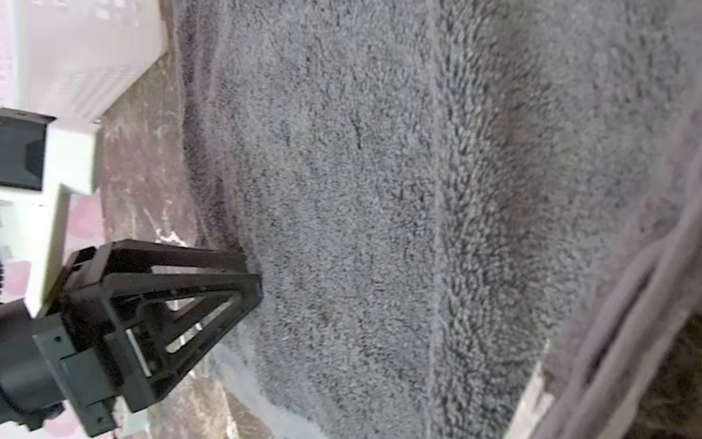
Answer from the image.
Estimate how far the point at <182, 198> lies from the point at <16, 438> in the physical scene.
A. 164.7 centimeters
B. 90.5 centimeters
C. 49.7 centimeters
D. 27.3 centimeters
C. 49.7 centimeters

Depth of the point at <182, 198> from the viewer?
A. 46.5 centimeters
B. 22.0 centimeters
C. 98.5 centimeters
A. 46.5 centimeters

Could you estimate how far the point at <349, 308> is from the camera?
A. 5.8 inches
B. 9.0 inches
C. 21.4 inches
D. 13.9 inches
B. 9.0 inches

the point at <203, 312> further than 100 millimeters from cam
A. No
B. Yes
B. Yes

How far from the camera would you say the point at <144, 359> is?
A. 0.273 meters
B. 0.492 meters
A. 0.273 meters

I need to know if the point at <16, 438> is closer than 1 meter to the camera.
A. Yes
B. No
A. Yes

